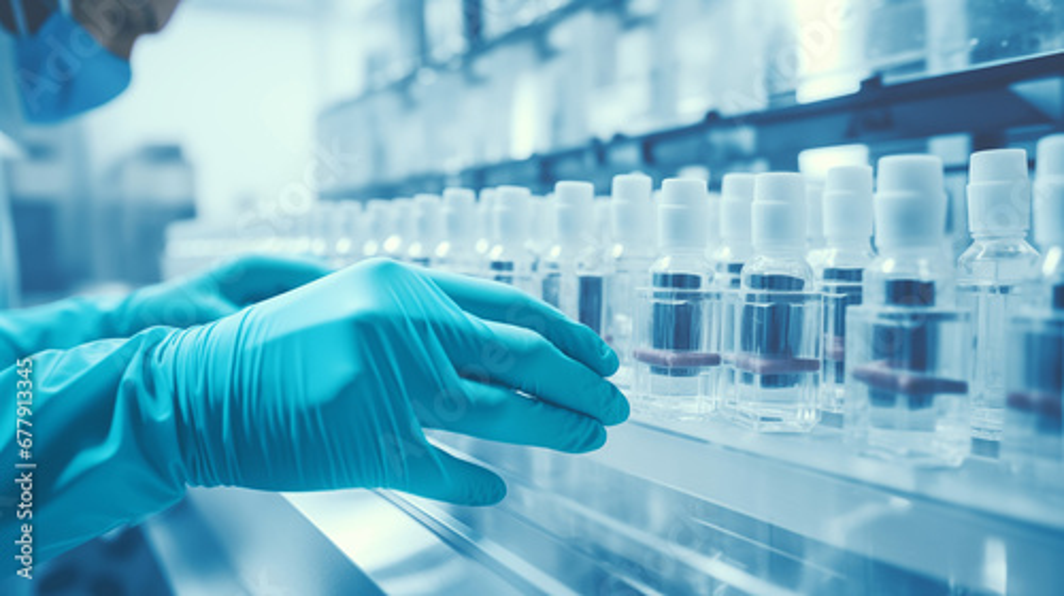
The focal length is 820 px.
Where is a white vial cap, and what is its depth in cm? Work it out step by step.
Location: (909, 203)
Opposite edges: (907, 245), (913, 156)
Size in the image = sqrt((913 - 907)^2 + (245 - 156)^2) = 89 px
Physical size ≈ 2.9 cm
Depth = focal length * physical size / size in the image = 820 * 2.9 / 89 = 26.7 cm
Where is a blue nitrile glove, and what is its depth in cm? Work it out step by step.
Location: (381, 384)
Opposite edges: (156, 388), (616, 367)
Size in the image = sqrt((616 - 156)^2 + (388 - 367)^2) = 460 px
Physical size ≈ 17.8 cm
Depth = focal length * physical size / size in the image = 820 * 17.8 / 460 = 31.7 cm
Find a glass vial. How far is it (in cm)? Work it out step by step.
Location: (909, 328)
Opposite edges: (907, 156), (911, 462)
Size in the image = sqrt((911 - 907)^2 + (462 - 156)^2) = 306 px
Physical size ≈ 9.9 cm
Depth = focal length * physical size / size in the image = 820 * 9.9 / 306 = 26.5 cm
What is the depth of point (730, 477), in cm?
29.4
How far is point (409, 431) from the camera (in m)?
0.32
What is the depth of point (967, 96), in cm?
36.6
